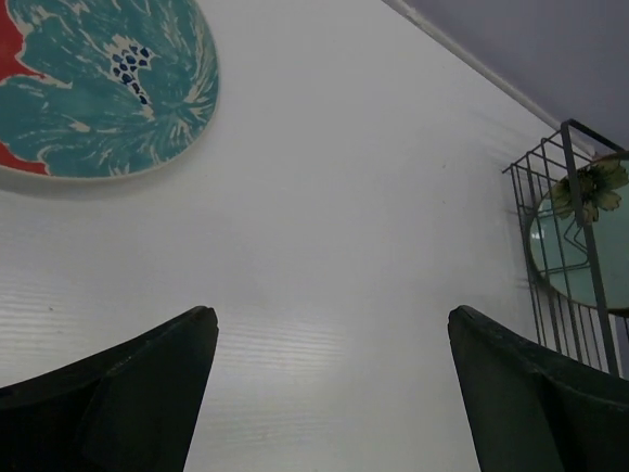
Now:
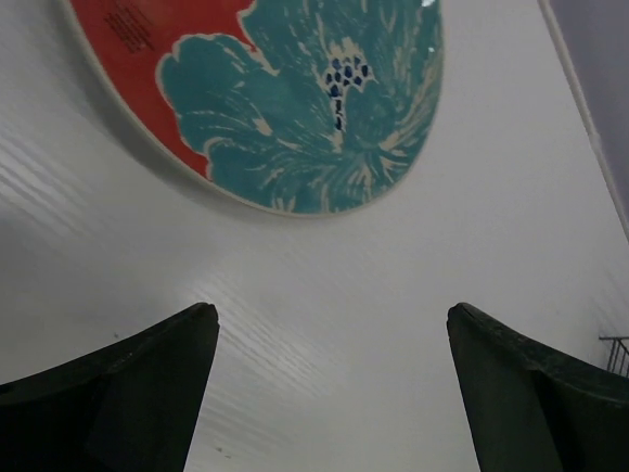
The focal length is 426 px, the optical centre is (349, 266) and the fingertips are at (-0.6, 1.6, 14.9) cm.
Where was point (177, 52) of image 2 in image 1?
out of view
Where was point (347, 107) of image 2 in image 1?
[144, 85]
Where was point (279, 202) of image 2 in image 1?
[116, 170]
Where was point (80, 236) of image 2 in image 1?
out of view
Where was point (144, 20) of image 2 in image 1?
out of view
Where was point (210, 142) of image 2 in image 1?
[42, 152]
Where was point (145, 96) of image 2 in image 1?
out of view
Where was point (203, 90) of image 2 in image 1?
[17, 120]
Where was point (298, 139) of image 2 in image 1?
[114, 124]
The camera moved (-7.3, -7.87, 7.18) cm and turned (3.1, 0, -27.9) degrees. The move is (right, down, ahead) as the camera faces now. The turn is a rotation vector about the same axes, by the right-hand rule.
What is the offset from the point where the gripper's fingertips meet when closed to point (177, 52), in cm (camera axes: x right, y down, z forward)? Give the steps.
In image 1: out of view, so can't triangulate
Depth by eye ≈ 17.7 cm
Right of the camera ≈ -7.3 cm
Down from the camera ≈ -9.0 cm
Offset = (right, down, depth) - fingertips = (-7.3, -9.0, 17.7) - (-0.6, 1.6, 14.9) = (-6.7, -10.6, 2.8) cm
Between the fingers? no
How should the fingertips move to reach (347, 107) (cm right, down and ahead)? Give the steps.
In image 1: (144, 85)
Lens distortion: small
Corrected for the turn = (144, 85) rotated by (-3.1, 0, 27.9) degrees = (250, 39)
Shift in x = 250 - 347 = -97 px
Pixels from centre = 250 - 349 = -99 px
Depth = (focal length × move right - pixels from centre × move ahead) / shift = (426 × (-7.3) - (-99) × 7.18) / (-97) = (-3109.8 - (-710.82)) / (-97) = -2398.98 / (-97) = 24.7 cm
Right of the camera = (x - centre x) × depth / focal length = (347 - 349) × 24.7 / 426 = -0.1 cm
Down from the camera = (y - centre y) × depth / focal length = (107 - 266) × 24.7 / 426 = -9.2 cm
Offset = (right, down, depth) - fingertips = (-0.1, -9.2, 24.7) - (-0.6, 1.6, 14.9) = (0.5, -10.8, 9.8) cm
Between the fingers? no
